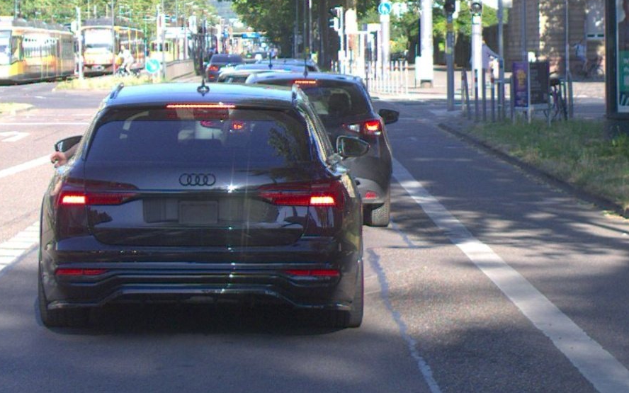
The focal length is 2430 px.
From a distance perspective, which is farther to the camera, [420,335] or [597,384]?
[420,335]

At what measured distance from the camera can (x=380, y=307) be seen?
14078 millimetres

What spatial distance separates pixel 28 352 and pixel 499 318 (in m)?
3.23

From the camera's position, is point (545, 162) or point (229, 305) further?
point (545, 162)

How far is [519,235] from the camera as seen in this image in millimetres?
22446

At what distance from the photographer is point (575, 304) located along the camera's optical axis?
15.8m

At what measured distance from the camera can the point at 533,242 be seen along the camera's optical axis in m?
21.5

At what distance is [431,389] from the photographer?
11.6m

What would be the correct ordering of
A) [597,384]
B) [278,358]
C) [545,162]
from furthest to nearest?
[545,162] > [278,358] > [597,384]

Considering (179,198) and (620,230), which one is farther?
(620,230)

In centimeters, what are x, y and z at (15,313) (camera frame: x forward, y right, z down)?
(1514, -186, 72)

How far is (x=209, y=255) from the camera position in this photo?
13.2m

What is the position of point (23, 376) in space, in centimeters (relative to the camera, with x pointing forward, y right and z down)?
(1219, -146, 90)

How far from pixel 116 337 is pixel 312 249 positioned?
4.03 ft

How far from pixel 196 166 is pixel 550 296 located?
3853 millimetres

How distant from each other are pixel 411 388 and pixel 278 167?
2040mm

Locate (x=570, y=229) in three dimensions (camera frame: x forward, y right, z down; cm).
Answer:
(2310, 243, 31)

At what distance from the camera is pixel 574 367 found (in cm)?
1244

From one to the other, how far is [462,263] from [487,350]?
19.3 ft

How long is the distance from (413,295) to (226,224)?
344cm

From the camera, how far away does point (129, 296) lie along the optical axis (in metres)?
13.4

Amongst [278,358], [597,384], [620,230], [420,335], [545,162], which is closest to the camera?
[597,384]

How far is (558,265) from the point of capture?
62.4ft
